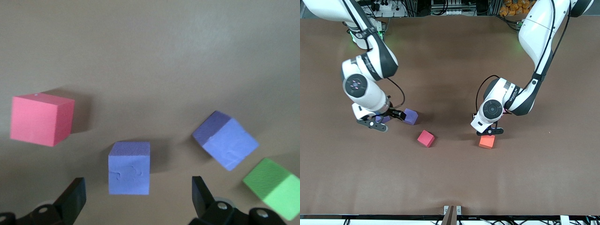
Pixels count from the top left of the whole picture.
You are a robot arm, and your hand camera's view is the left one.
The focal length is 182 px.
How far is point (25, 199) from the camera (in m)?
0.33
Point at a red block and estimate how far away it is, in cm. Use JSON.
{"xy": [42, 118], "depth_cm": 23.9}
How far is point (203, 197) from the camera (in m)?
0.12
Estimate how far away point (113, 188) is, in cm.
25.9
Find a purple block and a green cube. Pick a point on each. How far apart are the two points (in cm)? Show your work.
Purple block: pixel (129, 167), depth ≈ 25.4 cm
Green cube: pixel (276, 187), depth ≈ 26.7 cm
Difference in the image plane ≈ 21.9 cm
Depth difference = 26.7 − 25.4 = 1.3 cm
Distance = √(difference in the image plane² + depth difference²) = √(21.9² + 1.3²) = 21.9 cm
